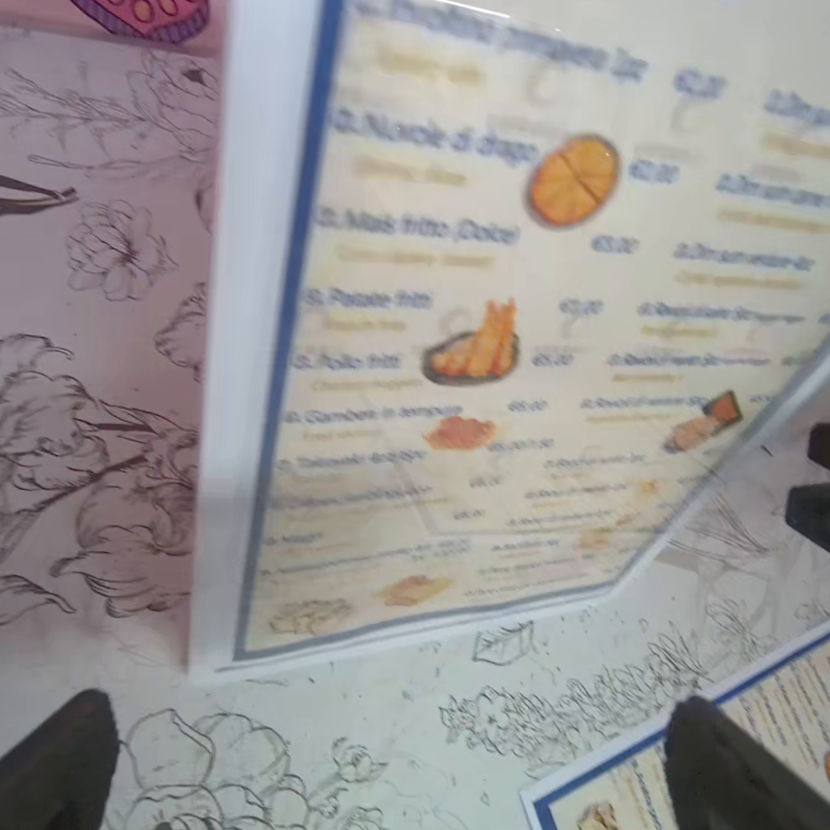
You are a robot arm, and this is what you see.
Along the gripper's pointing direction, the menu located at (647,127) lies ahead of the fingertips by 68 mm.
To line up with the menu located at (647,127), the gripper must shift right.
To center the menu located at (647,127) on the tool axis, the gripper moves 53 mm to the right and 83 mm up.
